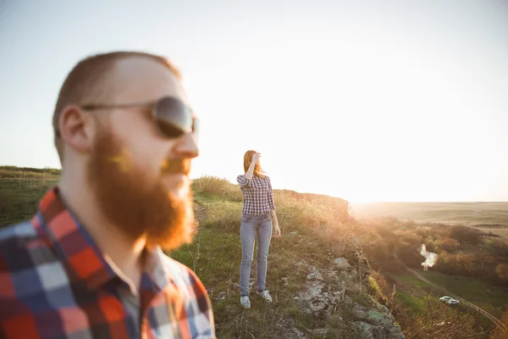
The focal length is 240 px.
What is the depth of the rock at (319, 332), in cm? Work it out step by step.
Opposite edges: (310, 333), (328, 330)
True span ≈ 32.8 cm
Apparent span = √((328 - 310)² + (333 - 330)²) = 18 px
Distance = focal length × true span / apparent span = 240 × 32.8 / 18 = 437.3 cm
